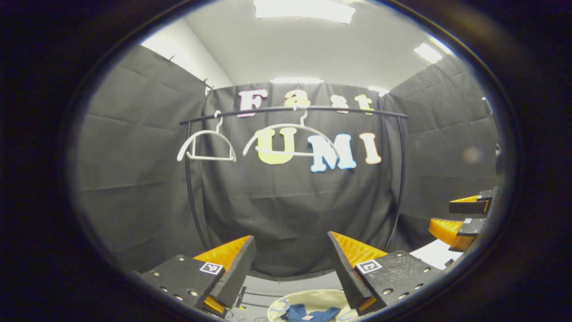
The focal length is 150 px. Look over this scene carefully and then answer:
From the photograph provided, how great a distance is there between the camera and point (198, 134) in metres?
0.345

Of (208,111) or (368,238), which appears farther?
(208,111)

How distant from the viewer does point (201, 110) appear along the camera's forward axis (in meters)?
1.127

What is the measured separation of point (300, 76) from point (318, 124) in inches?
77.36

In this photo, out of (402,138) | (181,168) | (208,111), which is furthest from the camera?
(208,111)

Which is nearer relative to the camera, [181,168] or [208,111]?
[181,168]

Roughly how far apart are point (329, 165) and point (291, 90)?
0.867 meters

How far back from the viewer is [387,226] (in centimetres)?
87.7

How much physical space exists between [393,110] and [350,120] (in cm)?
52.4

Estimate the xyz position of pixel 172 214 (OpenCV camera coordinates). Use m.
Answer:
(-0.817, 0.425, 0.722)

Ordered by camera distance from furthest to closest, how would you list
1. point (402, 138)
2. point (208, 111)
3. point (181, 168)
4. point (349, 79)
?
1. point (349, 79)
2. point (208, 111)
3. point (181, 168)
4. point (402, 138)

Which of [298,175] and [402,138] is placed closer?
[402,138]

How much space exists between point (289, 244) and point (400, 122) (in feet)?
3.710

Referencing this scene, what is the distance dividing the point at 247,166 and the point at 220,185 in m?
0.294

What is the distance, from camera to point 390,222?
863mm

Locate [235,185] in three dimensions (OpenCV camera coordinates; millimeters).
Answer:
(-389, 197, 1044)

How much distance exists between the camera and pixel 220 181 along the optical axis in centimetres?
105.6

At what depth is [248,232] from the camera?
964mm

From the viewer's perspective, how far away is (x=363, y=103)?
1.066 metres

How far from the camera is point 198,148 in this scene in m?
1.050

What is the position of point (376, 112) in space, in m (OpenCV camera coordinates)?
(0.350, -0.222, 0.437)

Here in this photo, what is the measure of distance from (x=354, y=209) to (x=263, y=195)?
2.317 feet

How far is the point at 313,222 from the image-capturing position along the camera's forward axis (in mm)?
947
